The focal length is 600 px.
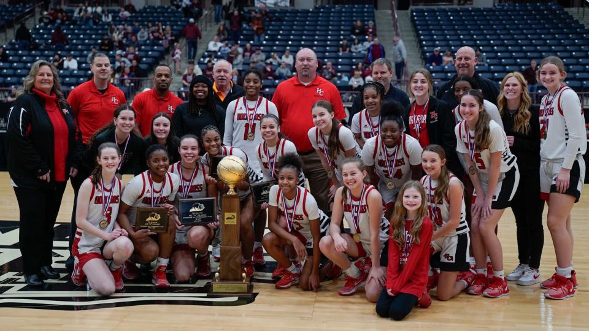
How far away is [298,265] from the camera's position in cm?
445

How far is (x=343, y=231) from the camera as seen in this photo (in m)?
5.00

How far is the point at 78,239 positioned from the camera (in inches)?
167

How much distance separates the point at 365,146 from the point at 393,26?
14.2m

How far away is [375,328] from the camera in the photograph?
3.42m

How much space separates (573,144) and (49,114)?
3585 mm

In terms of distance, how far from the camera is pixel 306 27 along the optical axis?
16.1 metres

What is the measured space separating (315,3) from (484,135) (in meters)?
16.3

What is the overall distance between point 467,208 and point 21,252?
319 centimetres

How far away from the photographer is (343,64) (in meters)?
13.1

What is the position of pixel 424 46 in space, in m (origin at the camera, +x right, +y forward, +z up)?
(3.14, 14.42, 2.87)

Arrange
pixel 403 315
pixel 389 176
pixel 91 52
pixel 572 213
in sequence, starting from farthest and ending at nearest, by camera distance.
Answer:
1. pixel 91 52
2. pixel 572 213
3. pixel 389 176
4. pixel 403 315

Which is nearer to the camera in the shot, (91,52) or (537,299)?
(537,299)

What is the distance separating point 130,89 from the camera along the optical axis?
1212cm

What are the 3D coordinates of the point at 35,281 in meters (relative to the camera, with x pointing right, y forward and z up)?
(-1.82, 4.20, -0.81)

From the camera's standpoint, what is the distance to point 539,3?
17.8 metres

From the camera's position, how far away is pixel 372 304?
388 centimetres

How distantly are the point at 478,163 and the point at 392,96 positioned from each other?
41.4 inches

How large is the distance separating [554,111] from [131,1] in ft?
57.6

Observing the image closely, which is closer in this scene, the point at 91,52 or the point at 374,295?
the point at 374,295

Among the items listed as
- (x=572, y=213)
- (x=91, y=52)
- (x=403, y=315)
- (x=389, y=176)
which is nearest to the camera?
(x=403, y=315)

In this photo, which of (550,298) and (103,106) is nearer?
(550,298)

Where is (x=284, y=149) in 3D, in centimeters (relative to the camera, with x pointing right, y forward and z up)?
(-7, 438, 12)
